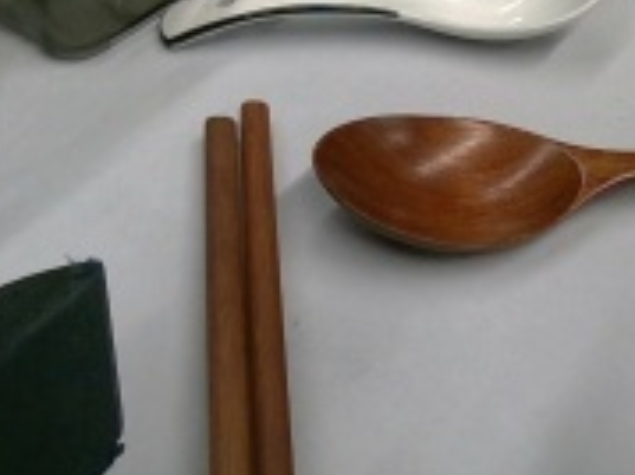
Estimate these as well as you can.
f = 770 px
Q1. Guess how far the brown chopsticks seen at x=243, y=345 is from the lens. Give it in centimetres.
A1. 15.8 centimetres

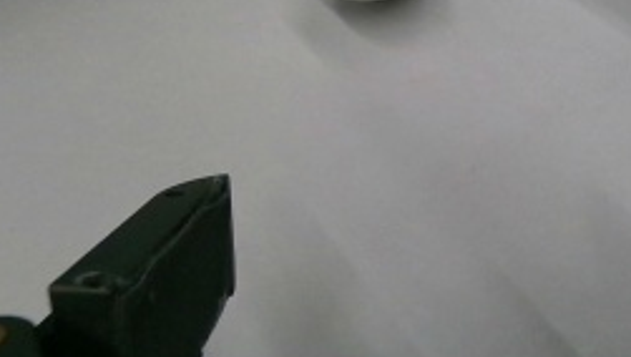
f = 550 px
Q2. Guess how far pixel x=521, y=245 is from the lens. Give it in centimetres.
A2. 13.0 centimetres

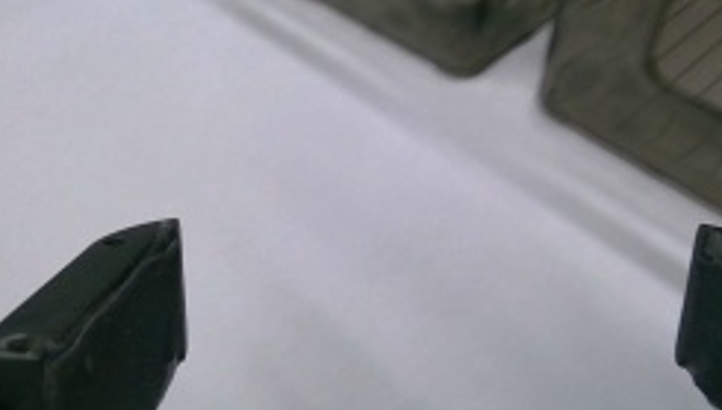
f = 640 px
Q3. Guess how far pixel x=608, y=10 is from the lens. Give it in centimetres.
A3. 17.2 centimetres

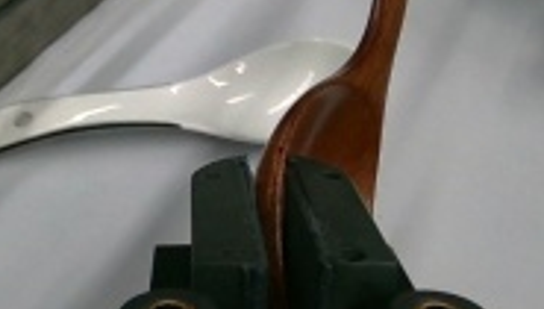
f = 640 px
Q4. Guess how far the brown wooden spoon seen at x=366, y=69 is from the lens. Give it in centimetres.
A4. 15.0 centimetres

